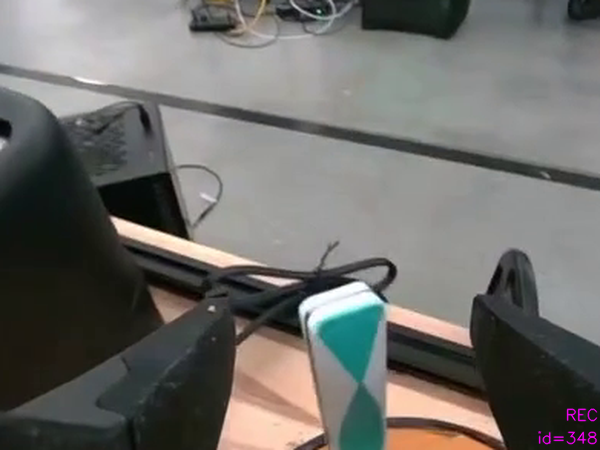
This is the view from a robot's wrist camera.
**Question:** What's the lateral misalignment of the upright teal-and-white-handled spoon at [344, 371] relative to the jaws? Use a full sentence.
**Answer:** Relative to the jaws, the side-to-side position of the upright teal-and-white-handled spoon at [344, 371] is 0.2 cm left.

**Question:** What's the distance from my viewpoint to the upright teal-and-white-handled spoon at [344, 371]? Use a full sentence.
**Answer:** The camera is separated from the upright teal-and-white-handled spoon at [344, 371] by 10.6 cm.

